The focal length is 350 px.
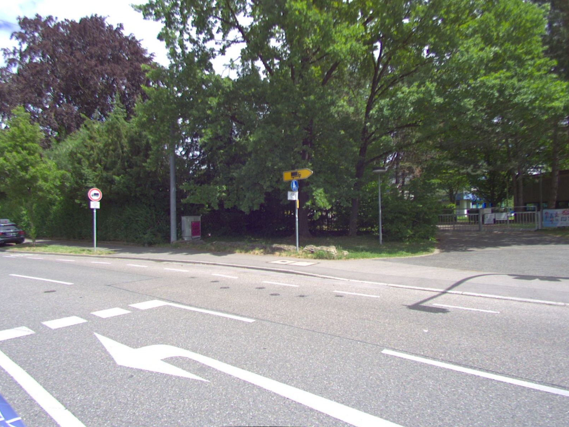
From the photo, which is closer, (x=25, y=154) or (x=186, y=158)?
(x=25, y=154)

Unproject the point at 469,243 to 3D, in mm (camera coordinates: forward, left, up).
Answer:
(17042, -8619, -1380)

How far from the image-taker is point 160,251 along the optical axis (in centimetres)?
1595

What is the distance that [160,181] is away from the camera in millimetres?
19379

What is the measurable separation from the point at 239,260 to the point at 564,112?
13.4 meters

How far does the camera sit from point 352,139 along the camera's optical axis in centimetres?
1721

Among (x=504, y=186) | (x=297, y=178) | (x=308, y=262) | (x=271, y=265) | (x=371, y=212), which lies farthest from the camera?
(x=504, y=186)

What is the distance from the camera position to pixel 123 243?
19253 millimetres

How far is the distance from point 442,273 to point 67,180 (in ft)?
68.9

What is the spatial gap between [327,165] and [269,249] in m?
5.27

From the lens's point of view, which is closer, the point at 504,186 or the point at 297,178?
the point at 297,178

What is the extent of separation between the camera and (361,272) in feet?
32.7

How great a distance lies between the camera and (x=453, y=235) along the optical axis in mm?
21761

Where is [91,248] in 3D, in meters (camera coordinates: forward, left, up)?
(18.79, 10.48, -1.84)

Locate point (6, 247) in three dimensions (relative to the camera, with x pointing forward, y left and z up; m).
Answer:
(18.66, 15.23, -1.83)

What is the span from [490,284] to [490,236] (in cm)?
1369

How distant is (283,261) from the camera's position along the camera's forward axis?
12.3 m

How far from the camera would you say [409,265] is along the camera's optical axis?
11.1 m

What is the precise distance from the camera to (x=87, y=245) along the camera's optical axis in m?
20.3

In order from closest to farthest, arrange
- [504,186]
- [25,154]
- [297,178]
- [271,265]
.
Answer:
[271,265], [297,178], [25,154], [504,186]

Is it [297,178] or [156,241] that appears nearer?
[297,178]

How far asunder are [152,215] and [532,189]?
129 ft

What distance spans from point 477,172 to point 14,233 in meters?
35.2
